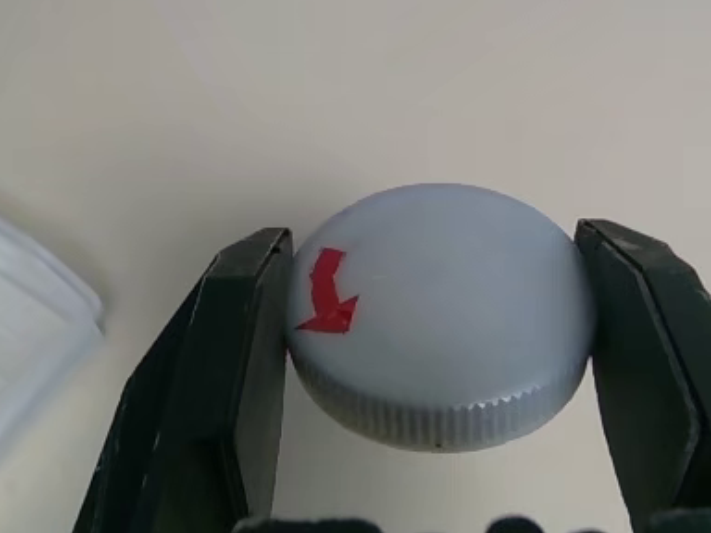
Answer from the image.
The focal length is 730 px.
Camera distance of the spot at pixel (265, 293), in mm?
That's 102 millimeters.
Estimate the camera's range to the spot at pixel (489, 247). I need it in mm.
It's about 119 millimeters away.
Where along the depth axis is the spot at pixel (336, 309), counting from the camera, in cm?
Looks like 11 centimeters.
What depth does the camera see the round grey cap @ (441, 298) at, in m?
The depth is 0.11 meters.
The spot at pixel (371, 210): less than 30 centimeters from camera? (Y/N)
Y
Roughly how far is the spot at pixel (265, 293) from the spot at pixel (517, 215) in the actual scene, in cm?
Straight line: 5 centimeters.
